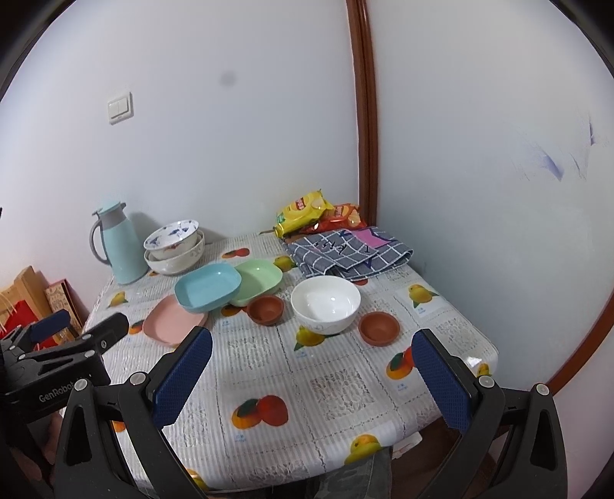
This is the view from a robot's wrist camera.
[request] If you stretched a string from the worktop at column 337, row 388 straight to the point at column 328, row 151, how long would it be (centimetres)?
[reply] 71.7
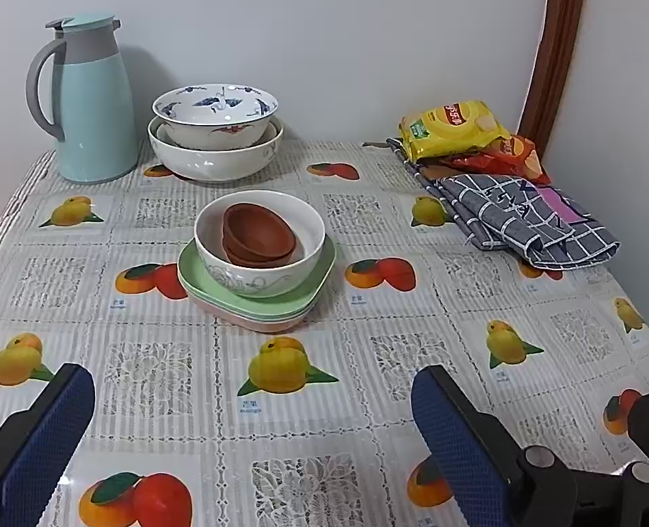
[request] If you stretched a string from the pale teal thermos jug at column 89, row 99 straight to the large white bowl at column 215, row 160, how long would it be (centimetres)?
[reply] 19.5
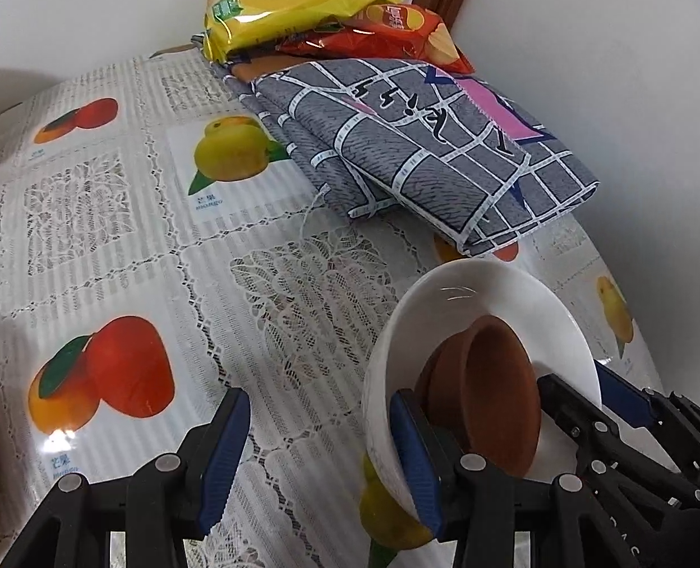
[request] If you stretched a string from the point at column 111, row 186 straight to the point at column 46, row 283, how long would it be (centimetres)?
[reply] 7.7
